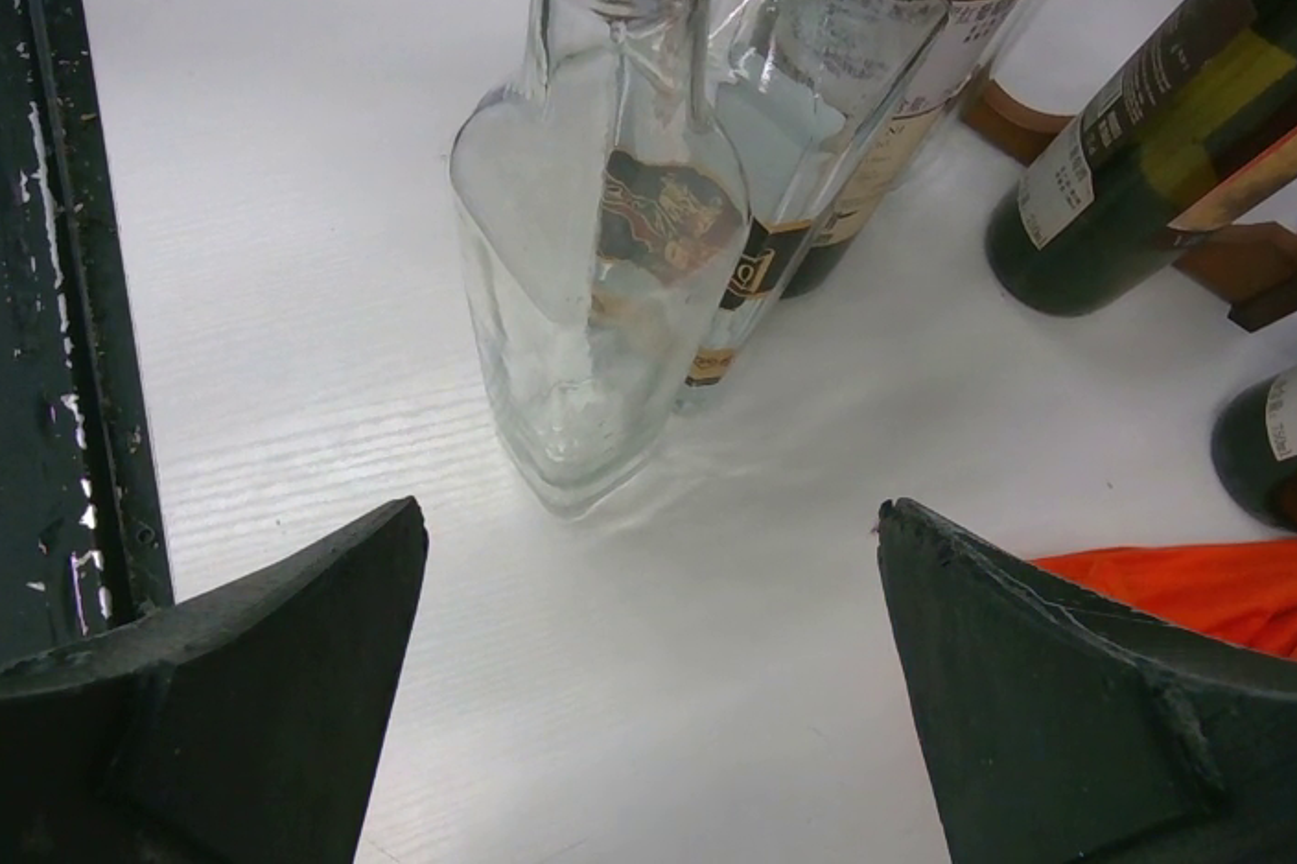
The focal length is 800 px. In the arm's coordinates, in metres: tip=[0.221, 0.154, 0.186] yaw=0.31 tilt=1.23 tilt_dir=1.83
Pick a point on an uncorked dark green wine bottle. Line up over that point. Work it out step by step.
Uncorked dark green wine bottle: pixel (1283, 61)
Going straight down, the gripper lands at: (585, 616)
Gap right in the image ≈ 0.201 m
Gap up in the image ≈ 0.154 m
Image right, in the arm's axes = (cos(yaw), sin(yaw)) = (cos(0.31), sin(0.31)) = (0.952, 0.305)
Image up, in the arm's axes = (-sin(yaw), cos(yaw)) = (-0.305, 0.952)
Move = gap right × image right + gap up × image up = 0.201 × (0.952, 0.305) + 0.154 × (-0.305, 0.952) = (0.144, 0.208) m
Target = tip + move = (0.221, 0.154) + (0.144, 0.208) = (0.365, 0.362) m
Length of the move = √(0.144² + 0.208²) = 0.253 m
Lined up before the move (within 0.02 m)? 0.253 ≥ 0.02, so no
